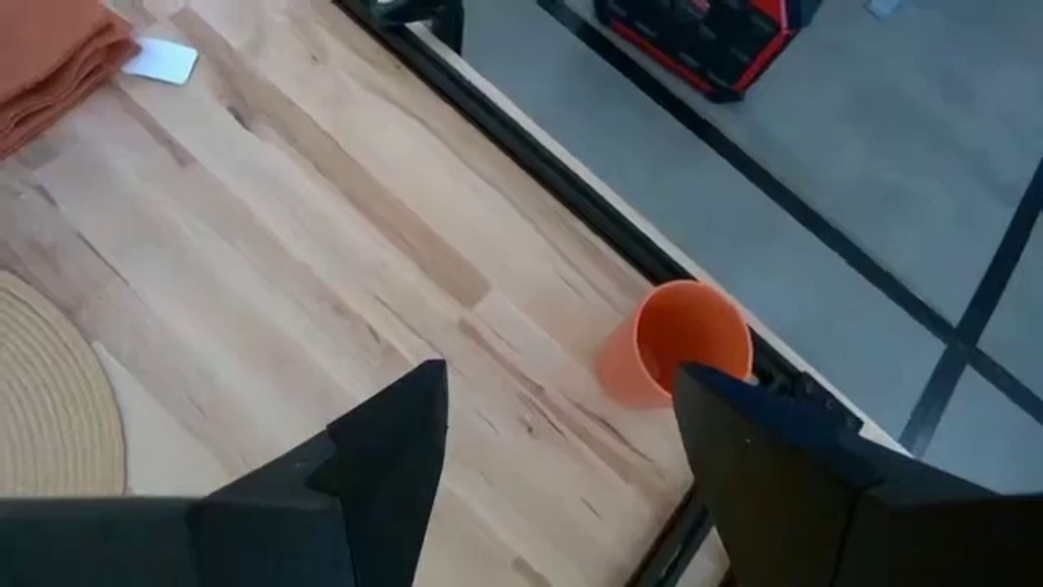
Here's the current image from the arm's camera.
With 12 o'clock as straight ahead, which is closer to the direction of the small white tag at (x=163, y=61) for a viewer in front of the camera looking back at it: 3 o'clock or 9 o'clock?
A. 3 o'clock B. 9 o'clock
A
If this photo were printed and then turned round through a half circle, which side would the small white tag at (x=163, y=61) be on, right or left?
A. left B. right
B
